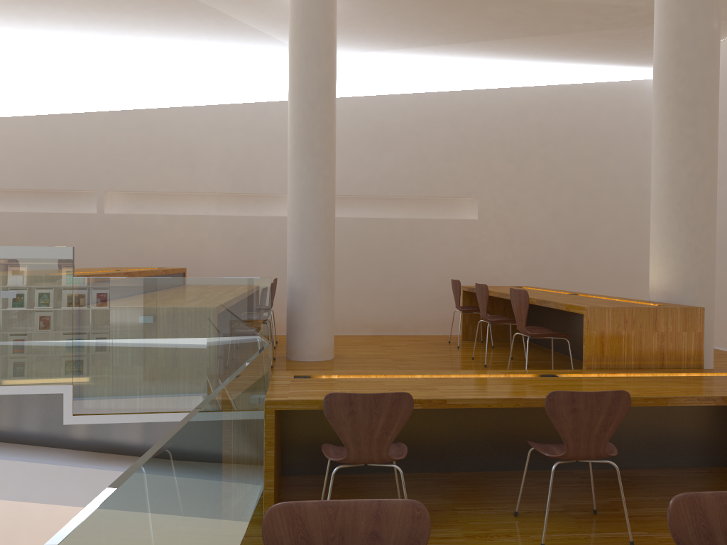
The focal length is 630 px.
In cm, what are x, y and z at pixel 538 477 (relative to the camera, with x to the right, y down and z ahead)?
(102, 120, 366)

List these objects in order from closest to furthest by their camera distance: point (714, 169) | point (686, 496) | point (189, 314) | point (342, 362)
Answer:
point (686, 496) < point (189, 314) < point (714, 169) < point (342, 362)

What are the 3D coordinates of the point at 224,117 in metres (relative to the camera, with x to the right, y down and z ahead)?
(-1.59, -1.78, 7.22)

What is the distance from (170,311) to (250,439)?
3.29 ft

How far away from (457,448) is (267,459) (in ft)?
4.30

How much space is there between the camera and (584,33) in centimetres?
636

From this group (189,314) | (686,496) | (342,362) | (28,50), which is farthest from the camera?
(28,50)

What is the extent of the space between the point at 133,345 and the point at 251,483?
3.63 feet

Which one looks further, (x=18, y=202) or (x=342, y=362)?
(x=18, y=202)

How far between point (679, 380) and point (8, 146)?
7.02 metres

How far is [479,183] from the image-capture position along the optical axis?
7.50m

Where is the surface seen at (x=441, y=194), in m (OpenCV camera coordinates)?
(0.93, -0.92, 7.46)

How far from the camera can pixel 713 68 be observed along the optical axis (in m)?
4.35

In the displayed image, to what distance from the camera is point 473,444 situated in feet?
12.3

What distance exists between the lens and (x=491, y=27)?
6.27 meters

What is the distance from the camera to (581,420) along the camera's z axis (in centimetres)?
276

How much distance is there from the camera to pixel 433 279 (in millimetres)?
7470

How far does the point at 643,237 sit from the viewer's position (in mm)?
7678

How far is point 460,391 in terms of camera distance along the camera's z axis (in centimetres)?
315

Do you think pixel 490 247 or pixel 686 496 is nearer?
pixel 686 496

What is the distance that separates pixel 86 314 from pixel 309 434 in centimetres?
143

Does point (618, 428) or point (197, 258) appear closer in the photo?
point (618, 428)

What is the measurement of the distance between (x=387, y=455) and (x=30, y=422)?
228 centimetres
